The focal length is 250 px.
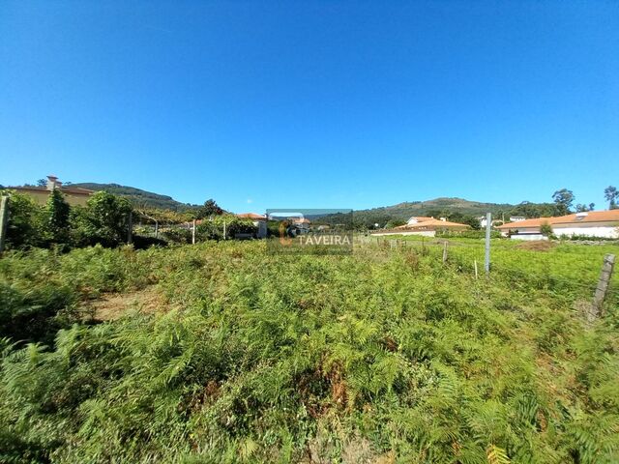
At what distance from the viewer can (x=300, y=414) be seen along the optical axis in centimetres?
244

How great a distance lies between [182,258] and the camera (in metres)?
8.81

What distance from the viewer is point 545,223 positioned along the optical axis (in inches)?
1741

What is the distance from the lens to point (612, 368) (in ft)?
8.34

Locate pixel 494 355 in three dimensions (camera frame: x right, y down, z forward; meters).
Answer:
(2.18, 1.45, 2.90)

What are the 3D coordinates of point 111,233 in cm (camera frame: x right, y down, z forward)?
(-1008, 7, 1255)

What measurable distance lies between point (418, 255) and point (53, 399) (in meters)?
11.7

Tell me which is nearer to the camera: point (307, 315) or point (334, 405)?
point (334, 405)

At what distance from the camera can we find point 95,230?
12.0 metres

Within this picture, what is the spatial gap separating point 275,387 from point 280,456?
1.77ft

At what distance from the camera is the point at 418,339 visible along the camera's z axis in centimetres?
334

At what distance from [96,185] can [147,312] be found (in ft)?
281

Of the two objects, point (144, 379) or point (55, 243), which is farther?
point (55, 243)

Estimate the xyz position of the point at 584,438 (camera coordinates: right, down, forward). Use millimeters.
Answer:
(1983, 1488, 1775)

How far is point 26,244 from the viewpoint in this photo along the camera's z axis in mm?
8148

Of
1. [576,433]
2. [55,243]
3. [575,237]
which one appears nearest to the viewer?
[576,433]

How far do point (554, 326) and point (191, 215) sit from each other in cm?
2702

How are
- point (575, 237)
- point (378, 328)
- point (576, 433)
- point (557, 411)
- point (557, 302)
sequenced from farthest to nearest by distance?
1. point (575, 237)
2. point (557, 302)
3. point (378, 328)
4. point (557, 411)
5. point (576, 433)

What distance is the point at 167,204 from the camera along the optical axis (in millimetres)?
66438

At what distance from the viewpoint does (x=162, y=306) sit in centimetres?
485

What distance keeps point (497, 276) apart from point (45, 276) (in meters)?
11.4

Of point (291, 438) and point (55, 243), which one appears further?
point (55, 243)

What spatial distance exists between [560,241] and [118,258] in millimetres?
45676
